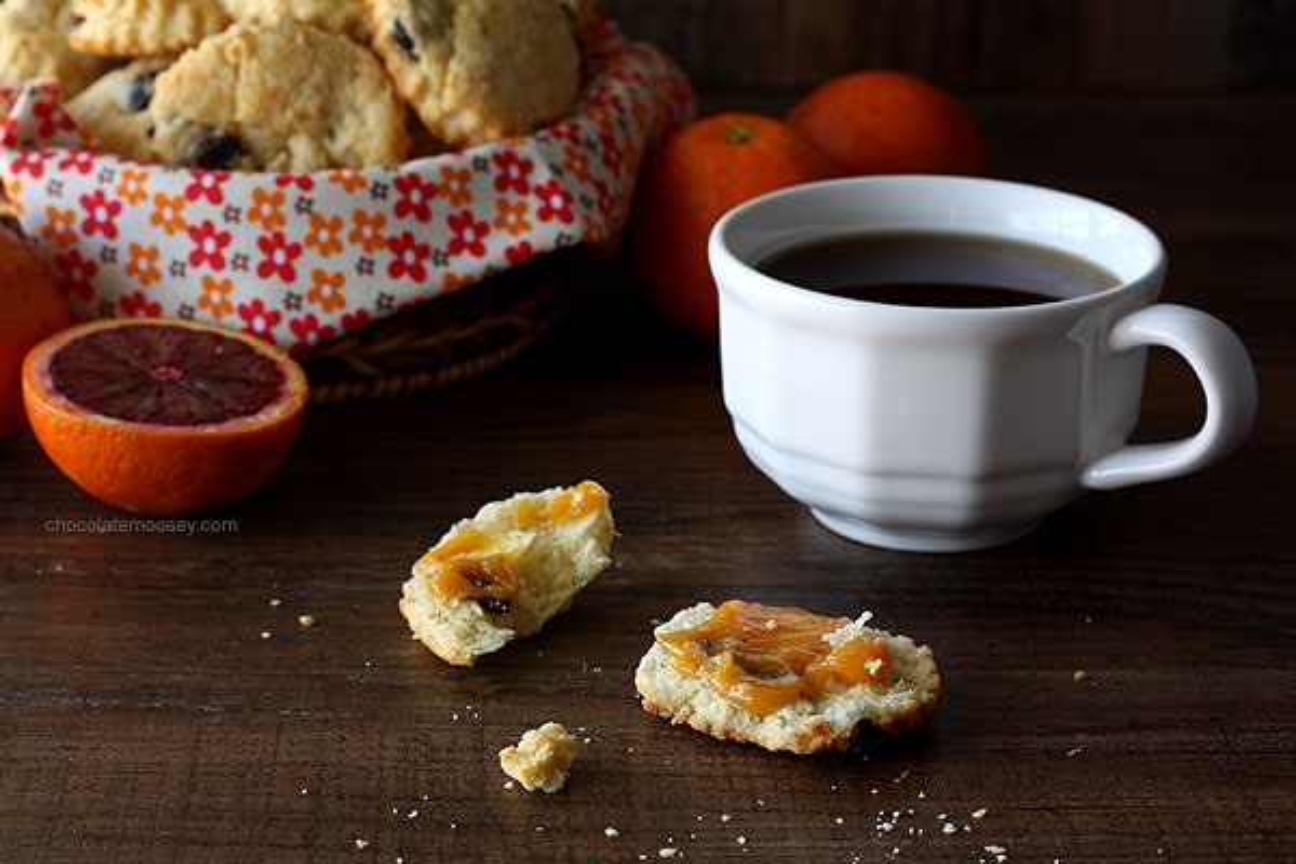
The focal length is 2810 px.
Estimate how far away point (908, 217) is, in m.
0.639
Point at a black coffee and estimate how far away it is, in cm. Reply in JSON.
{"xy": [938, 268], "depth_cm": 62.3}
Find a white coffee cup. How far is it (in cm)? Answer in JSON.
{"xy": [955, 370], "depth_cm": 57.4}
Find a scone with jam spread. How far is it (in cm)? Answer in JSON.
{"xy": [785, 677], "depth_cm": 54.7}
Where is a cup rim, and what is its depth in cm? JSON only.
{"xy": [955, 227], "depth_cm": 63.5}
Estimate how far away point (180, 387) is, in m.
0.632
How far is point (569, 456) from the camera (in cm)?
66.5
